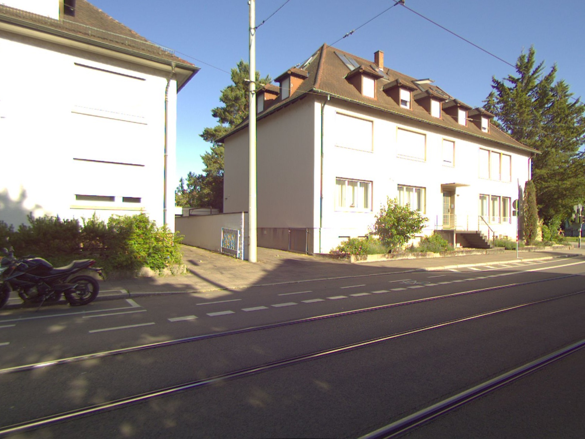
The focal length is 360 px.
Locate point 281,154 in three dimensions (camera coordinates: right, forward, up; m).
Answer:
(-0.60, 19.35, 3.34)

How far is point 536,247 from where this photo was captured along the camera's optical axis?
25.7 m

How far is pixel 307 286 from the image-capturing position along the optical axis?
9589 mm

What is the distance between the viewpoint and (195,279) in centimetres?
1049

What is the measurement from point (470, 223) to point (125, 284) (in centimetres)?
2225

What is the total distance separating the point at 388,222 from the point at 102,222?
46.8ft

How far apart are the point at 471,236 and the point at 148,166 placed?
20078 mm

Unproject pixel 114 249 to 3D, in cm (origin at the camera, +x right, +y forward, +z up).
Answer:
(-526, 1076, -85)

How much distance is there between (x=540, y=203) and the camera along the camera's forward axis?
31.7 metres

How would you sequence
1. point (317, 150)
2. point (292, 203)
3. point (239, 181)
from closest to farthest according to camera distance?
point (317, 150) → point (292, 203) → point (239, 181)

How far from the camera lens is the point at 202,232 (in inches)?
739

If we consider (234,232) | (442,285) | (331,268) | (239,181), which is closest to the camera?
(442,285)

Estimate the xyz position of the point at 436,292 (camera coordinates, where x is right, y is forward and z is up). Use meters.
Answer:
(3.31, 8.17, -1.62)

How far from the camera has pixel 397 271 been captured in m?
13.2

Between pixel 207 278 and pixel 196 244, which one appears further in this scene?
pixel 196 244

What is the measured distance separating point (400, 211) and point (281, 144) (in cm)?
713

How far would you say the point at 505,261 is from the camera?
16730mm

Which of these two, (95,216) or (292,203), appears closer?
(95,216)

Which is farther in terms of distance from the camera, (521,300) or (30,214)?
(30,214)

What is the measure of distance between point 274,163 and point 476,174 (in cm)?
1472

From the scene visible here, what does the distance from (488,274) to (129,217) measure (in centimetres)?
1151

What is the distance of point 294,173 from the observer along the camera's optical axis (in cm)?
1825

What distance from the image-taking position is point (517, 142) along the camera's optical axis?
2925cm
